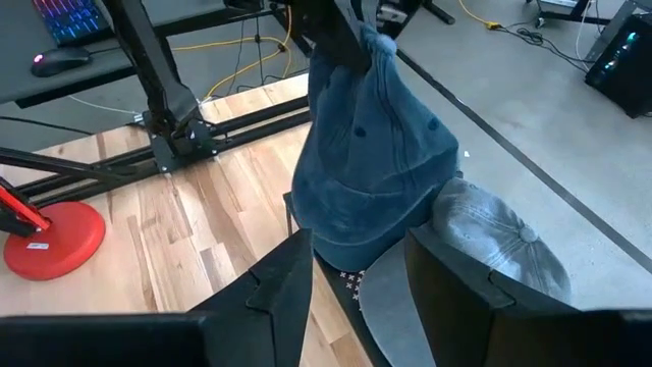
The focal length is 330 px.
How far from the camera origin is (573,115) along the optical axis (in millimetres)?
2310

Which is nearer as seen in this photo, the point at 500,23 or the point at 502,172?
the point at 502,172

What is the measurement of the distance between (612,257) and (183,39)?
3.27m

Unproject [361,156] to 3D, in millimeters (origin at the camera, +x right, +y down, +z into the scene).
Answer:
(23, -21, 256)

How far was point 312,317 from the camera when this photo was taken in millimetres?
541

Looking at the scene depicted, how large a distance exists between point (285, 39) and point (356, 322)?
2.80 metres

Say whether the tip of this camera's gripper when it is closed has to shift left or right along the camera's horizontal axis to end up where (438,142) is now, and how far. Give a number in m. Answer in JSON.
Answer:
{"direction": "right", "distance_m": 0.061}

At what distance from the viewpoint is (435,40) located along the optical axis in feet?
9.57

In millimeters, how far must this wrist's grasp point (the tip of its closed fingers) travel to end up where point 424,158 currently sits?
136

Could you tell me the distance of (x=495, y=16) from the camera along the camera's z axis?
127.94 inches

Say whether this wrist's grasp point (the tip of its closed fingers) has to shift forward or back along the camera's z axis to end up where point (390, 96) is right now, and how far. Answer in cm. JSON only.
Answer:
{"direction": "forward", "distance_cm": 11.2}

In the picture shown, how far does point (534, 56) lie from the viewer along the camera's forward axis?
2.81 m

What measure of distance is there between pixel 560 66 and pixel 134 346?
3444mm

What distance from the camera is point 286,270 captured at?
73 millimetres

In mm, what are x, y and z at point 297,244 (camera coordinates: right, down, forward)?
(-9, 17, 90)

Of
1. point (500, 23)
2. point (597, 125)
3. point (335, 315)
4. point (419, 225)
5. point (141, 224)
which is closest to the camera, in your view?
point (419, 225)

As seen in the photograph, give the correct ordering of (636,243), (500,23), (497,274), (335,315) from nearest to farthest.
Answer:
1. (497,274)
2. (335,315)
3. (636,243)
4. (500,23)

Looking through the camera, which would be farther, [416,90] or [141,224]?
[416,90]

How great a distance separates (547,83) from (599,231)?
1.38 meters

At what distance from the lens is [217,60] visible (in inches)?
100.53

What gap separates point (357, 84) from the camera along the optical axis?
0.818 feet

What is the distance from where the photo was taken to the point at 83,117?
198.6cm

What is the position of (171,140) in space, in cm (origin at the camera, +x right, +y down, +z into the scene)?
(-34.4, -9.3, 70.0)

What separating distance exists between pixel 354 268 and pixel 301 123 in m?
0.49

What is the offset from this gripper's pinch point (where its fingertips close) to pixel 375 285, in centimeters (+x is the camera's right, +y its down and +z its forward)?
(4.0, 10.1, 27.3)

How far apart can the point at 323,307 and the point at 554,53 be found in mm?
3315

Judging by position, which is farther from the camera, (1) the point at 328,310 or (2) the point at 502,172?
(2) the point at 502,172
